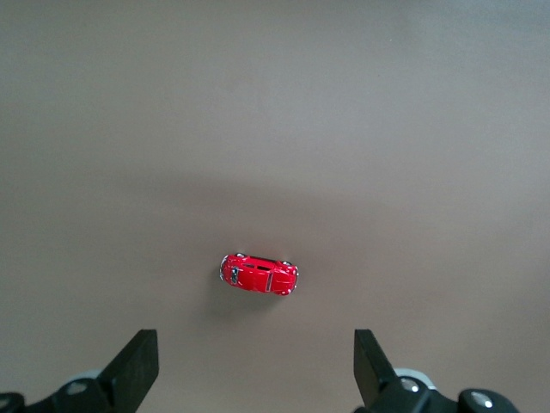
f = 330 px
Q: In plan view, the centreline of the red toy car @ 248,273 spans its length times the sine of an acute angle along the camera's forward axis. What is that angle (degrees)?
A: 12°
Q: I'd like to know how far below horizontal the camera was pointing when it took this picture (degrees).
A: 80°
